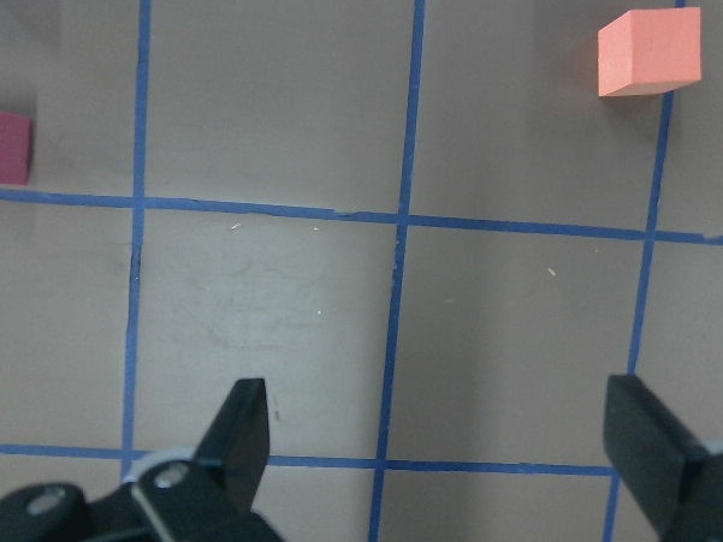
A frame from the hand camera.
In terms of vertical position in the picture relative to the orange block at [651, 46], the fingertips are further down.
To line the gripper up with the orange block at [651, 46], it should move 19cm to the right and 14cm up.
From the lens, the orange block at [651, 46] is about 46cm away.
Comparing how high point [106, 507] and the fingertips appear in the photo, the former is lower.
